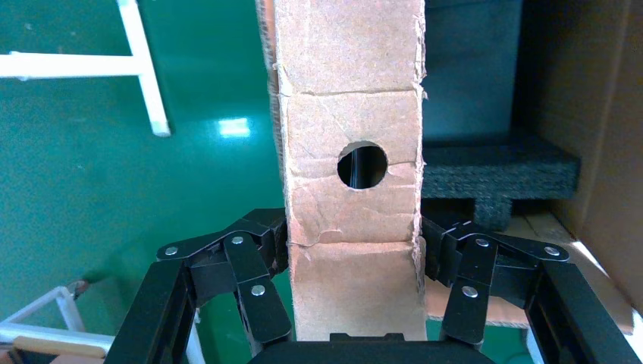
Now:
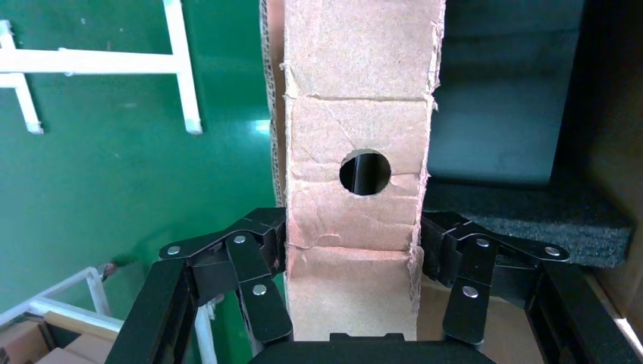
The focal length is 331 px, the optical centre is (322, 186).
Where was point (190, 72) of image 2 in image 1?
[153, 73]
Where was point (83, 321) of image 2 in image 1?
[59, 341]
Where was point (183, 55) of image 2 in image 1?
[143, 56]
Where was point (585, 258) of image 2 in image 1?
[544, 193]
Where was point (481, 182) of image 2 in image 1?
[450, 142]
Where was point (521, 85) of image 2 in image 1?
[478, 50]
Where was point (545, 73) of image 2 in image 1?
[497, 38]
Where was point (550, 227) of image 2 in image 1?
[513, 169]
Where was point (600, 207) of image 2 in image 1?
[552, 150]
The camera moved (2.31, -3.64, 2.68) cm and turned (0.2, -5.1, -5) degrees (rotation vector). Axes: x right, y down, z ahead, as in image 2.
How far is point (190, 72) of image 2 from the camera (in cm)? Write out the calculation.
Same point in image 1: (153, 73)
Lens distortion: small
Without the rotation = (153, 73) rotated by (-0.2, 5.1, 5) degrees = (199, 66)
Parallax in x = 199 - 190 = 9 px, too small to triangulate
Depth ≈ 141.9 cm
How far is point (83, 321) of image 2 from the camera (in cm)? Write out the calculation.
Same point in image 1: (59, 341)
Lens distortion: small
Without the rotation = (59, 341) rotated by (-0.2, 5.1, 5) degrees = (92, 312)
Parallax in x = 92 - 83 = 9 px, too small to triangulate
Depth ≈ 145.3 cm
